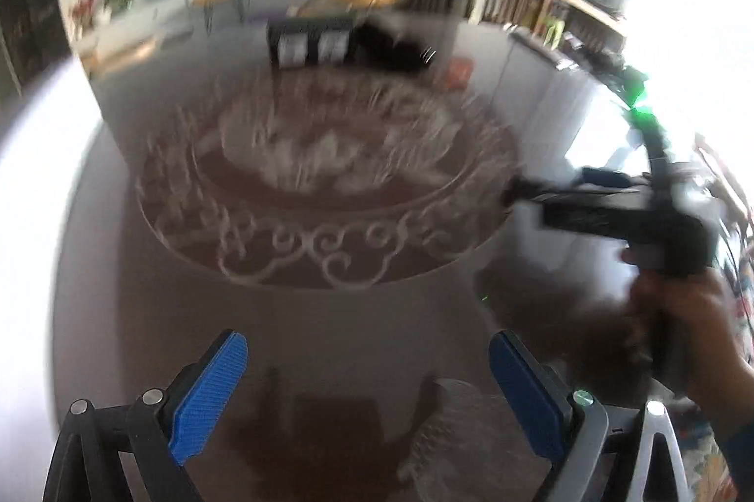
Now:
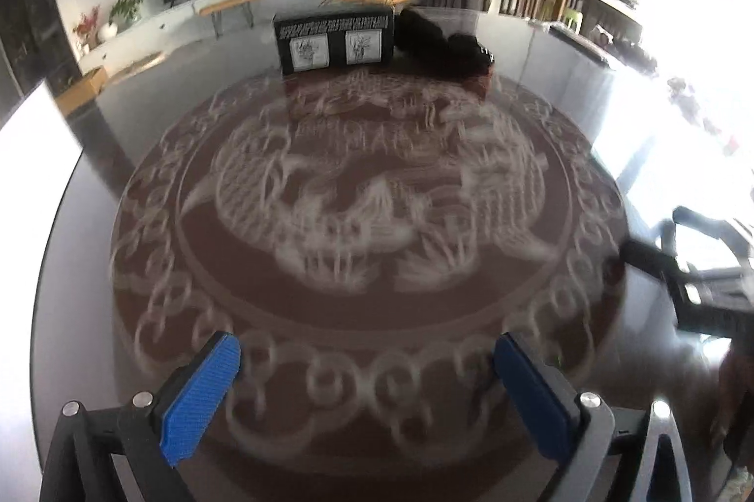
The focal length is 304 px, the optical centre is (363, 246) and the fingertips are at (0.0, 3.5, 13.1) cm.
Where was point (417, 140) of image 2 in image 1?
[362, 111]
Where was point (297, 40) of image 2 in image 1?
[283, 37]
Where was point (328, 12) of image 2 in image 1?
[307, 20]
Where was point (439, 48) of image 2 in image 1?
[388, 52]
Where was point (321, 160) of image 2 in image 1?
[294, 122]
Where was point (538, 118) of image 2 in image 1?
[463, 100]
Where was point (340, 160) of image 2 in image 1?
[307, 122]
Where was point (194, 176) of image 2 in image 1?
[204, 129]
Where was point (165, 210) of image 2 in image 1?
[183, 148]
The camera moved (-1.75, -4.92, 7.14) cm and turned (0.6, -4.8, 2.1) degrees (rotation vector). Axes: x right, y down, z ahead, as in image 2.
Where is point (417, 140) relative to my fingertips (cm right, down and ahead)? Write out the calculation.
In image 1: (362, 111)
Lens distortion: too large to triangulate
Depth by eye ≈ 16.9 cm
Right of the camera ≈ 3.1 cm
Down from the camera ≈ -6.2 cm
Offset = (right, down, depth) - fingertips = (3.1, -6.2, 16.9) - (0.0, 3.5, 13.1) = (3.1, -9.7, 3.8) cm
Between the fingers? no
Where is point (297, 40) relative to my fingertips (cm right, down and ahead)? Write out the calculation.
In image 1: (283, 37)
Lens distortion: too large to triangulate
Depth by eye ≈ 19.8 cm
Right of the camera ≈ -5.4 cm
Down from the camera ≈ -16.6 cm
Offset = (right, down, depth) - fingertips = (-5.4, -16.6, 19.8) - (0.0, 3.5, 13.1) = (-5.4, -20.1, 6.7) cm
Between the fingers? no
